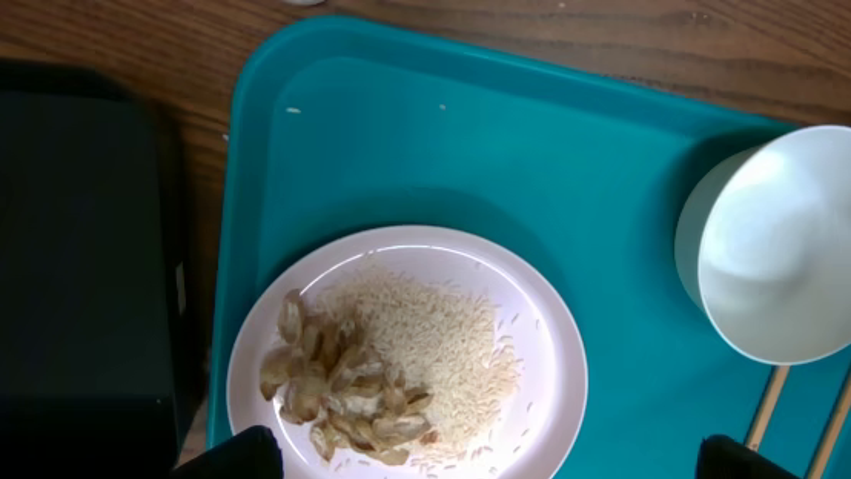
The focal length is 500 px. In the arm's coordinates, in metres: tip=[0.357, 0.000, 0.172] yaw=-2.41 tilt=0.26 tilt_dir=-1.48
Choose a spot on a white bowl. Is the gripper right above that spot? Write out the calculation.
White bowl: pixel (798, 224)
Where the gripper would land: (436, 265)
Error right in the image ≈ 0.206 m
Error up in the image ≈ 0.018 m
Image right, in the arm's axes = (cos(yaw), sin(yaw)) = (cos(-2.41), sin(-2.41)) = (-0.744, -0.668)
Image up, in the arm's axes = (-sin(yaw), cos(yaw)) = (0.668, -0.744)
Move = error right * image right + error up * image up = 0.206 * (-0.744, -0.668) + 0.018 * (0.668, -0.744) = (-0.141, -0.151) m
Goal = tip + move = (0.357, 0.000) + (-0.141, -0.151) = (0.216, -0.151) m
Length of the move = sqrt((-0.141)^2 + (-0.151)^2) = 0.207 m
Lined up (within 0.02 m)? 0.207 >= 0.02, so no
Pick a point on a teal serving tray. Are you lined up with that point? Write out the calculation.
Teal serving tray: pixel (404, 128)
Where the gripper would land: (436, 265)
Error right in the image ≈ -0.014 m
Error up in the image ≈ 0.067 m
Image right, in the arm's axes = (cos(yaw), sin(yaw)) = (cos(-2.41), sin(-2.41)) = (-0.744, -0.668)
Image up, in the arm's axes = (-sin(yaw), cos(yaw)) = (0.668, -0.744)
Move = error right * image right + error up * image up = -0.014 * (-0.744, -0.668) + 0.067 * (0.668, -0.744) = (0.055, -0.040) m
Goal = tip + move = (0.357, 0.000) + (0.055, -0.040) = (0.412, -0.040) m
Length of the move = sqrt(0.055^2 + (-0.040)^2) = 0.068 m
Lined up (within 0.02 m)? 0.068 >= 0.02, so no
